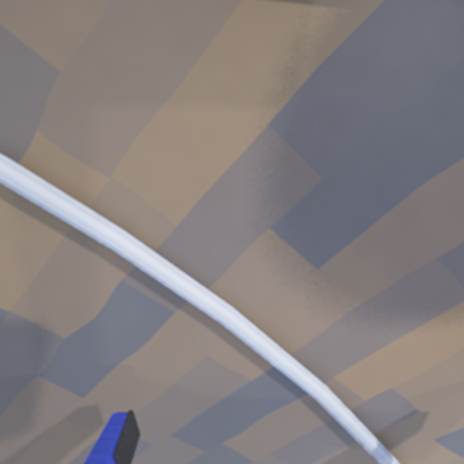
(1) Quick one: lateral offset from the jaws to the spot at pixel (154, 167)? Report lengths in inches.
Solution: Left: 1.6 inches.
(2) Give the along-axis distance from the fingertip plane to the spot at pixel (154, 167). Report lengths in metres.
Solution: 0.017 metres.
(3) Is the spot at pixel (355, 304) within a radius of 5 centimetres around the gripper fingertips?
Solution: Yes.
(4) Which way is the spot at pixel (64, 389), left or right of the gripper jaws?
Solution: Left.
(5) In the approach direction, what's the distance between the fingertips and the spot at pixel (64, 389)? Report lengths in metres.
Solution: 0.022 metres.
